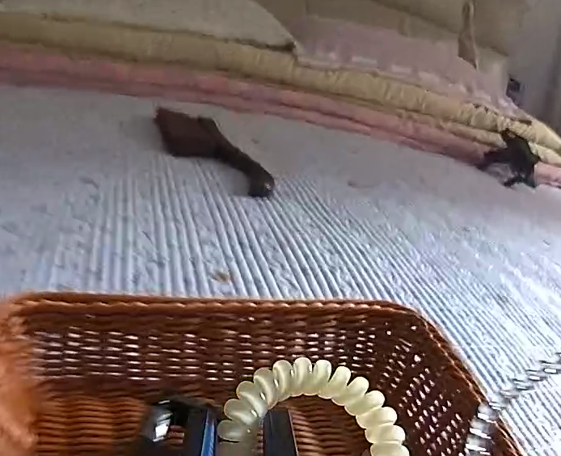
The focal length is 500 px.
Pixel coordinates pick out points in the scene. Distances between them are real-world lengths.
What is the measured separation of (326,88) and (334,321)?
35.70 inches

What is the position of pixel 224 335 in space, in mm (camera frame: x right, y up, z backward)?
(-34, -65, -296)

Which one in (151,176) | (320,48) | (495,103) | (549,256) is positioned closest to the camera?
(151,176)

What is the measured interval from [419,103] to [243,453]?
4.045 ft

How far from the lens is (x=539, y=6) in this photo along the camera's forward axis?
1901 mm

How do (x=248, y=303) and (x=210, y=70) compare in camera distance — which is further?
(x=210, y=70)

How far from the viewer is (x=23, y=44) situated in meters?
0.908

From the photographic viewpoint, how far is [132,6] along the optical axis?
102.0 cm

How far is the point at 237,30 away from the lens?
42.80 inches

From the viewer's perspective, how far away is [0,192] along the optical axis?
0.485 metres

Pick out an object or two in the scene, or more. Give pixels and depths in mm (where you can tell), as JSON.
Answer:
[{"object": "cream coil bracelet", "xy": [336, 388]}, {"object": "wicker basket", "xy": [222, 336], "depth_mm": 296}]

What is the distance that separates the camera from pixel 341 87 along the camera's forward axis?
3.776ft

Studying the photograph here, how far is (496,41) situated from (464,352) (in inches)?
70.14

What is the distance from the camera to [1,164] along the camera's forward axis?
54.8 centimetres

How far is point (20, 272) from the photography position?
14.62 inches

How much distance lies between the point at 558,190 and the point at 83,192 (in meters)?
1.418

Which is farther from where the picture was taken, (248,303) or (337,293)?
(337,293)

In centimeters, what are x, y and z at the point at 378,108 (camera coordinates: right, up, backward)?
(24.2, 29.6, -119.5)
